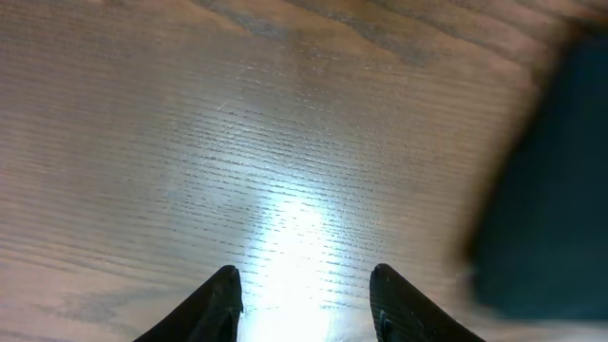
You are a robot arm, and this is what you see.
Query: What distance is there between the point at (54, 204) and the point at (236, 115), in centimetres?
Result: 13.7 cm
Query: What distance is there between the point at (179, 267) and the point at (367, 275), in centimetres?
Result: 13.7 cm
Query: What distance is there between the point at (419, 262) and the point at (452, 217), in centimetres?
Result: 4.2 cm
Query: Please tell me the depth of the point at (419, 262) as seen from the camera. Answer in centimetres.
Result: 22.5 cm
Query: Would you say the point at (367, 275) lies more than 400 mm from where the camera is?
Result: nope
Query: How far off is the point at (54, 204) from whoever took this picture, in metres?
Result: 0.201 m
